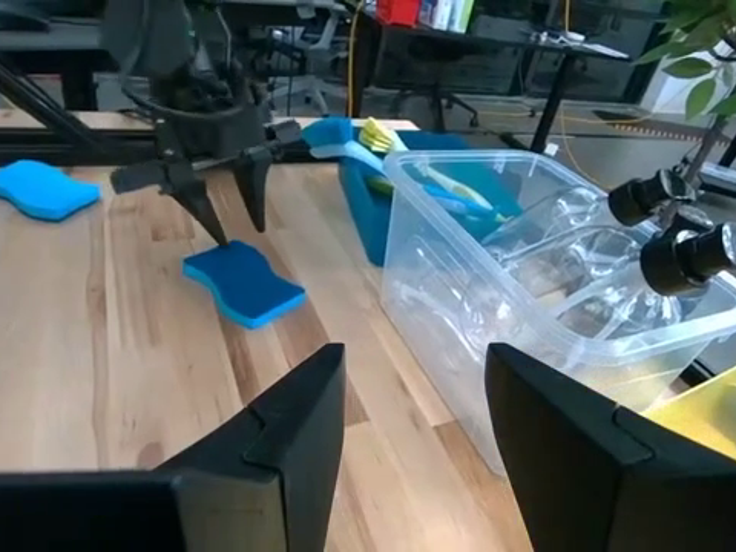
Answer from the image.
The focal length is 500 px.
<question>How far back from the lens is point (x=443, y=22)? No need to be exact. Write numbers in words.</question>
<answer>Two hundred twenty-seven centimetres.</answer>
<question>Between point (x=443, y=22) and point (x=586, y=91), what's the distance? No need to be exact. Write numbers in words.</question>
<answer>Three hundred ten centimetres.</answer>
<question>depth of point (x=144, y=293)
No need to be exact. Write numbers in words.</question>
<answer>Forty-five centimetres.</answer>
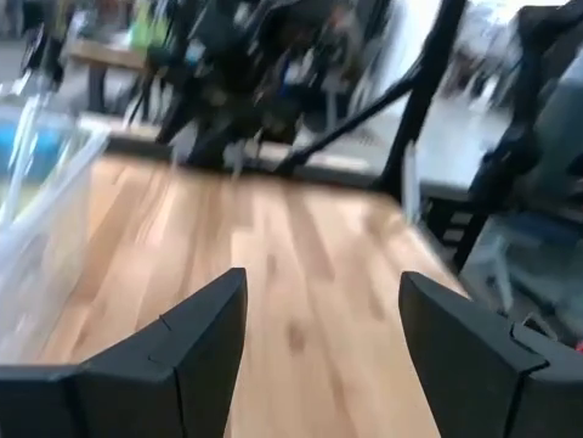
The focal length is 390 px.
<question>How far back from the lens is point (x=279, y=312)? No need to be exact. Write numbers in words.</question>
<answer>Forty-five centimetres.</answer>
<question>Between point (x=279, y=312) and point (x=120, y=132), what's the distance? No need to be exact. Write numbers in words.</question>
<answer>Fifty-four centimetres.</answer>
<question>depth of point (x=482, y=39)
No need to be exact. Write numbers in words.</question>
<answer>Four hundred centimetres.</answer>
